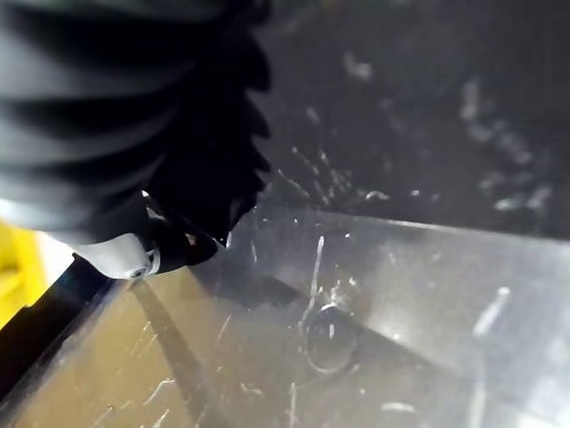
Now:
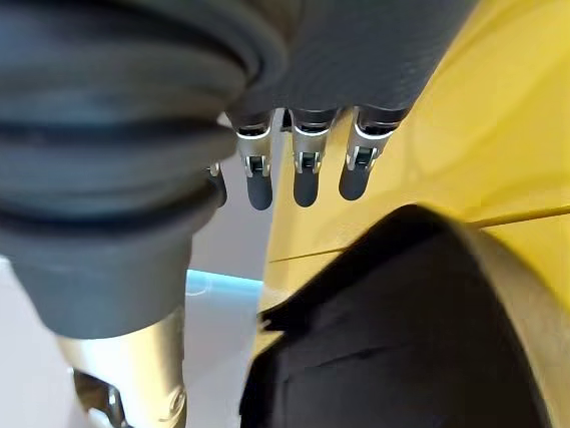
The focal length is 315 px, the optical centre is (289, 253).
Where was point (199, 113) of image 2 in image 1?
on the gripper
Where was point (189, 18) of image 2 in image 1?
on the gripper
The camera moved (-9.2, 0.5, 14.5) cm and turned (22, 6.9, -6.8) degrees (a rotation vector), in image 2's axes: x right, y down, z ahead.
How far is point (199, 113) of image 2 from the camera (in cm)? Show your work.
In image 1: it moves with the camera, so can't triangulate
Depth by eye: about 5.5 cm
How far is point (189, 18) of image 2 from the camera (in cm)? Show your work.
In image 1: it moves with the camera, so can't triangulate
Depth by eye: about 4.3 cm
